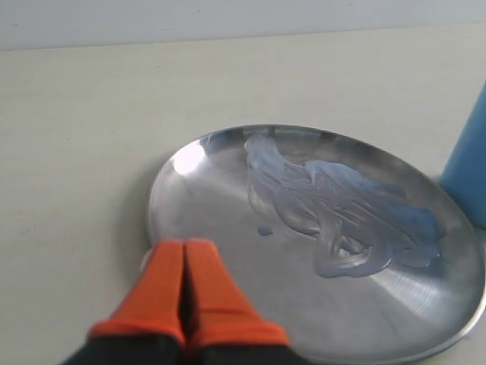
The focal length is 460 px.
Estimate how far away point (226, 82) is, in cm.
58.3
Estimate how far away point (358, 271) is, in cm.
33.8
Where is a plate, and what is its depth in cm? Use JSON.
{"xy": [392, 318], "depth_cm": 30.6}
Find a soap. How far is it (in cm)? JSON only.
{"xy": [335, 208], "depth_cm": 39.2}
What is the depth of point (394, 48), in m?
0.69
